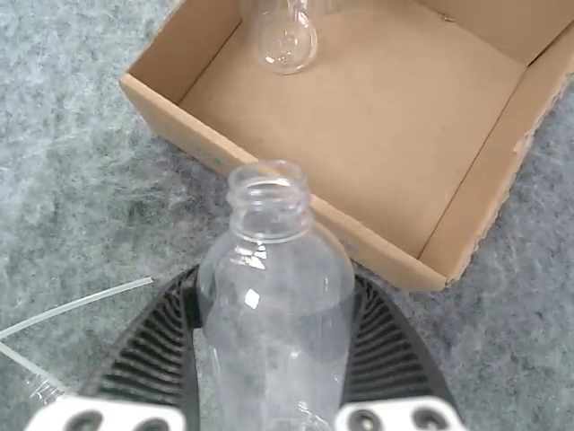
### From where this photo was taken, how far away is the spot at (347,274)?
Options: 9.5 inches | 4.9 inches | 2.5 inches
4.9 inches

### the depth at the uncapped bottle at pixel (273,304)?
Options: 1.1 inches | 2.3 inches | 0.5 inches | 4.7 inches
4.7 inches

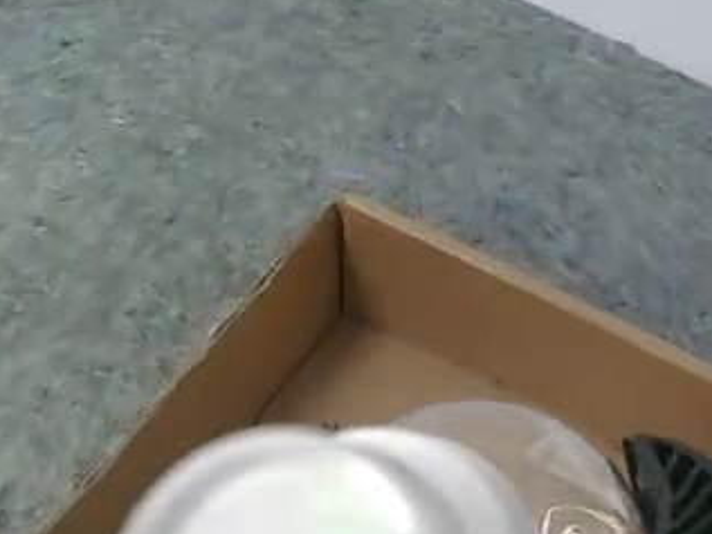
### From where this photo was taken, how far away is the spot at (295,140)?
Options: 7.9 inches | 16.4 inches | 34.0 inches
16.4 inches

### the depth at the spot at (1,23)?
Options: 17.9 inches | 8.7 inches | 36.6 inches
17.9 inches

